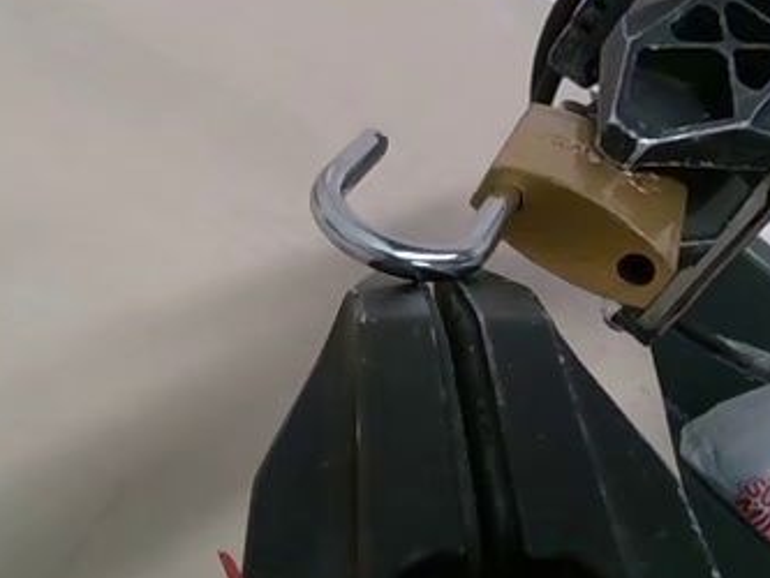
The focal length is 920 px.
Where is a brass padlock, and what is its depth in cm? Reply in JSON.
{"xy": [583, 206], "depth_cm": 10.8}
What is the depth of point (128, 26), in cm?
37.4
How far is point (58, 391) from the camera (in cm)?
23.6
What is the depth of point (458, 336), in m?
0.079
